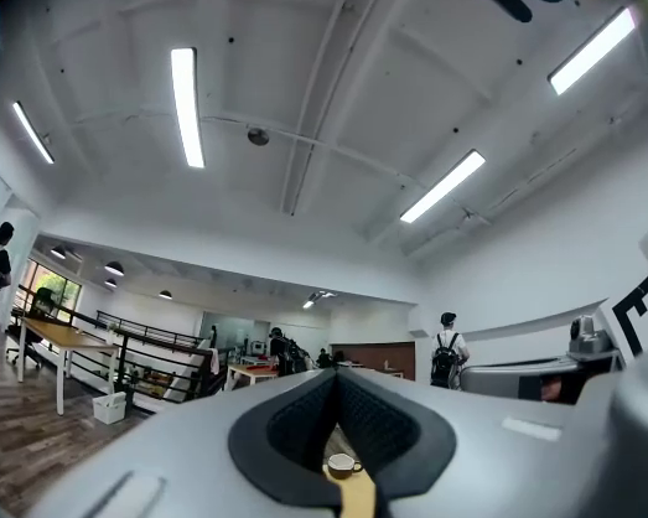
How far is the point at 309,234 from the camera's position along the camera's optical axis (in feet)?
11.124

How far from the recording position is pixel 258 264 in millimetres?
2870

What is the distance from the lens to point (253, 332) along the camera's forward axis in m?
6.024

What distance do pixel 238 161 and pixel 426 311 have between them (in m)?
4.329

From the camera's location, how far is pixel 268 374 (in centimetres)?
267.9

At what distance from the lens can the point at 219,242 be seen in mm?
2819

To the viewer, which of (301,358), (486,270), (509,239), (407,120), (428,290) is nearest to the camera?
(407,120)

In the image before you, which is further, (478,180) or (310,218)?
(310,218)

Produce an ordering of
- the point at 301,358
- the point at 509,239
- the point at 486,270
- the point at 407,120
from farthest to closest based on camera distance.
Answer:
the point at 301,358, the point at 486,270, the point at 509,239, the point at 407,120

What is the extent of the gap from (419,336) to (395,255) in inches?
70.42

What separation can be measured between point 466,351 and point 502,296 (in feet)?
3.405

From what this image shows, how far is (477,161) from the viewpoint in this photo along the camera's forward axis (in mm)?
1447

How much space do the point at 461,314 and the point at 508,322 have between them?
2.722 feet

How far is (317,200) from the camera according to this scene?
10.598 feet

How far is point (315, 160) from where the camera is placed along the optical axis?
94.74 inches

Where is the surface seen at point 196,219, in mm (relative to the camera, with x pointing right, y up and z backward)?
(-2139, 687, -2839)

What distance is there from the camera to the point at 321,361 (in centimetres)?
423.4

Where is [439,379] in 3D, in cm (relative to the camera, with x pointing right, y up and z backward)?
(145.8, -151.9, -182.6)

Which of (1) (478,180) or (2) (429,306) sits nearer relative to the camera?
(1) (478,180)

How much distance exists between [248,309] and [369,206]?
513.8 centimetres

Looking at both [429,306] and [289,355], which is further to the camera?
[429,306]

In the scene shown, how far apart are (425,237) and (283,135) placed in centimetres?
309.2

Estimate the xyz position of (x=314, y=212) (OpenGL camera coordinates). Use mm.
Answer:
(-190, 879, -3505)
